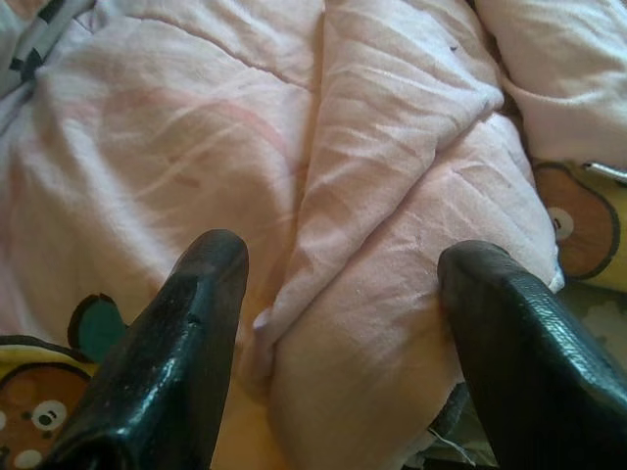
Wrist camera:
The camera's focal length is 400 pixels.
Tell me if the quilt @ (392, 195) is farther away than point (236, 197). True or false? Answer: false
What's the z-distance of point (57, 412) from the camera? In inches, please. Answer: 6.9
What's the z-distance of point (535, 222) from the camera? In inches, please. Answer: 5.0
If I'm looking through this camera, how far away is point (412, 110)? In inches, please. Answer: 5.4
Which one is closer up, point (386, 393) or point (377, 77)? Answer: point (386, 393)
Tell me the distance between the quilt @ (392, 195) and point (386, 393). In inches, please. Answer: 2.3
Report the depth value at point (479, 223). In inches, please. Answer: 4.7
